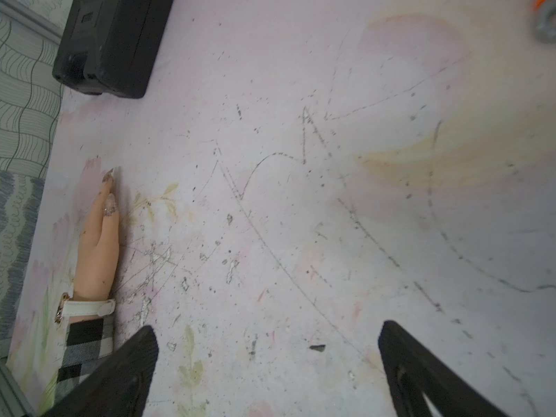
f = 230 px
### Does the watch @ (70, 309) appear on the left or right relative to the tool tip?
Left.

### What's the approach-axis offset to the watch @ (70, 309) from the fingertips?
About 133 millimetres.

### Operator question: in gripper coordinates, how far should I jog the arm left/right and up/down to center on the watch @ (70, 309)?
235 millimetres to the left / 141 millimetres down.

